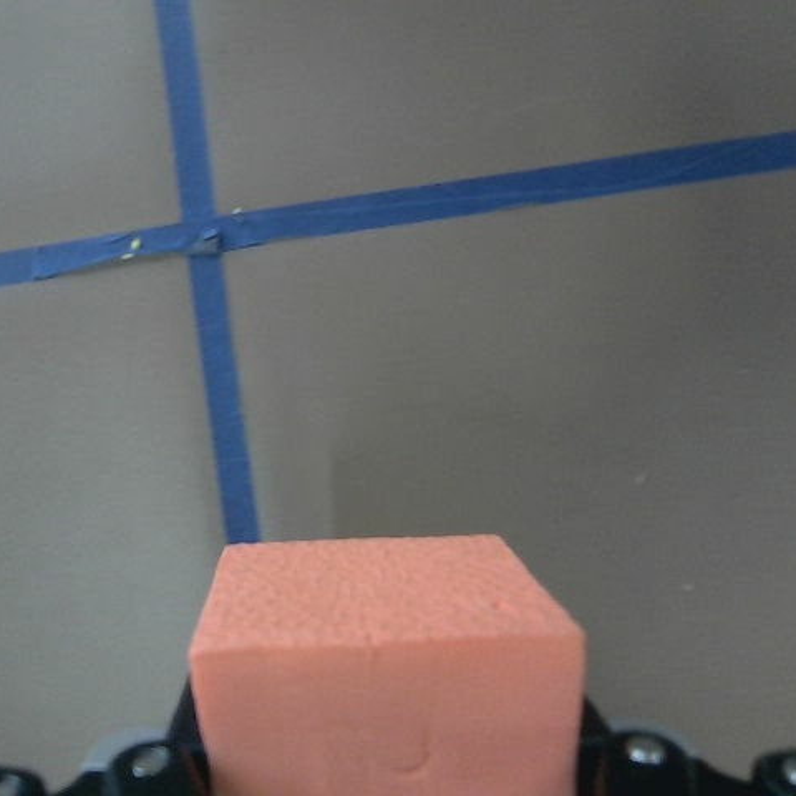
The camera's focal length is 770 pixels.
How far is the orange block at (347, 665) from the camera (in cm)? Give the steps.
Physical size ≈ 5.9 cm
Edges: (191, 665), (582, 665)
Size in the image = 582 - 191 = 391 px
Depth = focal length * physical size / size in the image = 770 * 5.9 / 391 = 11.6 cm
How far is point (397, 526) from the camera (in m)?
0.22
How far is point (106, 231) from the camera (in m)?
0.22
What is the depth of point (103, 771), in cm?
10.5
